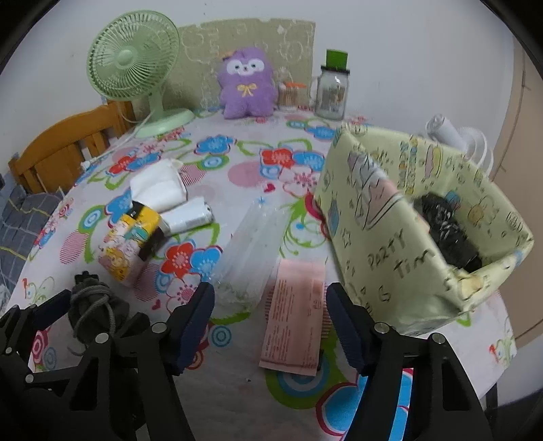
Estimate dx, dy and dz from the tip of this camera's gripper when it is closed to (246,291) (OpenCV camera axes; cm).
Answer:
(-2.0, 1.0, 3.2)

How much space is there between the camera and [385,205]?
0.10 meters

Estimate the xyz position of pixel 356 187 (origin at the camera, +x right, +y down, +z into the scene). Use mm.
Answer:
(56, -29, 125)

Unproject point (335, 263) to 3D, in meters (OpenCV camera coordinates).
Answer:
(0.059, 0.028, 0.180)

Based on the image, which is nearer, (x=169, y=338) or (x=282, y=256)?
(x=169, y=338)

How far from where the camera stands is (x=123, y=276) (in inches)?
5.62

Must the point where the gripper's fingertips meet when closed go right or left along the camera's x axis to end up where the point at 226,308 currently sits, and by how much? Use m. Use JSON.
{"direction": "left", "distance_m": 0.034}

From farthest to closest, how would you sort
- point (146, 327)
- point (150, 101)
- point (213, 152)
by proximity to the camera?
point (150, 101), point (213, 152), point (146, 327)

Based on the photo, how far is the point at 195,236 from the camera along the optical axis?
19.9cm

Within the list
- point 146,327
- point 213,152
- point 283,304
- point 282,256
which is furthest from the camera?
point 213,152

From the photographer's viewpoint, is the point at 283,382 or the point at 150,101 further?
the point at 150,101

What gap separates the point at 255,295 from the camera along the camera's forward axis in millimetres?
160

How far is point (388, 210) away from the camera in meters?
0.09

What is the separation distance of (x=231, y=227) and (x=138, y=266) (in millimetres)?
99

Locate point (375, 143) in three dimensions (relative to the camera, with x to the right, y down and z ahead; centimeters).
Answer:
(9.4, -8.0, 15.8)

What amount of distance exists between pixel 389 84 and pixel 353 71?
5.50 inches

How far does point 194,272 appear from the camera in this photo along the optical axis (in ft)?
0.56

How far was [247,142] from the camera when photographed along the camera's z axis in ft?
1.12

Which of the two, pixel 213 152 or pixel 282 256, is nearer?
pixel 282 256

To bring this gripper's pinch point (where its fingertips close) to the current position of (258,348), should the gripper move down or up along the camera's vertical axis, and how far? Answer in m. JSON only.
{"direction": "down", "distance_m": 0.045}

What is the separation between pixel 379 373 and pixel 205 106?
68.0 centimetres

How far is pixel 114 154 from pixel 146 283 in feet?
1.23

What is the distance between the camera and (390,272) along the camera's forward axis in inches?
3.67

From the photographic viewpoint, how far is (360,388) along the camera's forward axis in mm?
107

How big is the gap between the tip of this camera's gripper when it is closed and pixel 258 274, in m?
0.04

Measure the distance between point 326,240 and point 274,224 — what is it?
0.06m

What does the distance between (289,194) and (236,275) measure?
0.12 m
